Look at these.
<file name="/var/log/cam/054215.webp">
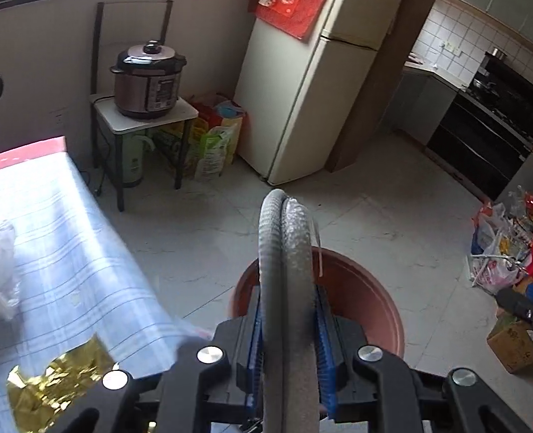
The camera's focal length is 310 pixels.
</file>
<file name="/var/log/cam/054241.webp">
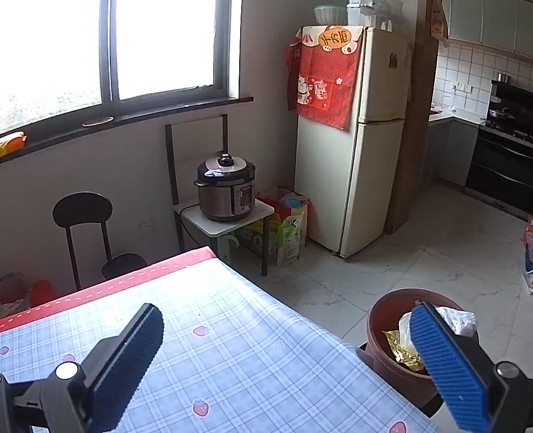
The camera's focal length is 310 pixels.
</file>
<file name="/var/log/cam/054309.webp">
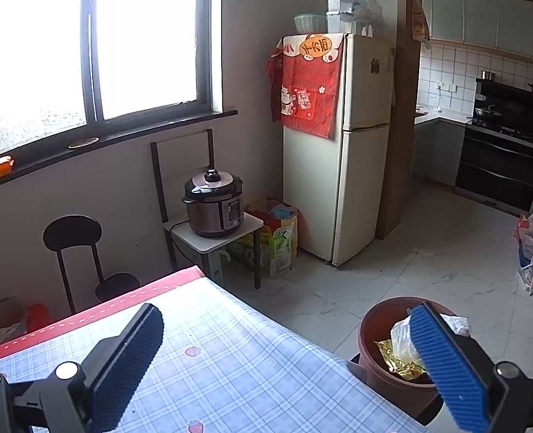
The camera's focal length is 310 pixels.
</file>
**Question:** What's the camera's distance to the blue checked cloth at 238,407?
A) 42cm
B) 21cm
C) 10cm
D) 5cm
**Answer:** A) 42cm

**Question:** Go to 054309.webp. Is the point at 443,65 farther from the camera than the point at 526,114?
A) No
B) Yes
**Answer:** B) Yes

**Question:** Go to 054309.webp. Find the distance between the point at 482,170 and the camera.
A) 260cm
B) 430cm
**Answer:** A) 260cm

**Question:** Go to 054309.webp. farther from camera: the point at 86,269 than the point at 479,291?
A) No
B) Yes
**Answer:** A) No

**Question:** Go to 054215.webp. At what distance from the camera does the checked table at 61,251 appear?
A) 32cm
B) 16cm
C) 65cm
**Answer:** A) 32cm

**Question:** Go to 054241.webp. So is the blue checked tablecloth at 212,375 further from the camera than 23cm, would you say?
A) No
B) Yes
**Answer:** B) Yes

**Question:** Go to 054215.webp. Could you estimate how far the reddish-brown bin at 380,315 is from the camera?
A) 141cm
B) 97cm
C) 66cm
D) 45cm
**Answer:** D) 45cm

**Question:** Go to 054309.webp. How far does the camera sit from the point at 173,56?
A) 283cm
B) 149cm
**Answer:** B) 149cm

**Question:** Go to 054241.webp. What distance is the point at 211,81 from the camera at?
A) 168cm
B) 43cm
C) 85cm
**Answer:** A) 168cm

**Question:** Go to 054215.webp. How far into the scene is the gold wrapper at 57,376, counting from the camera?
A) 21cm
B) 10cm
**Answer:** A) 21cm

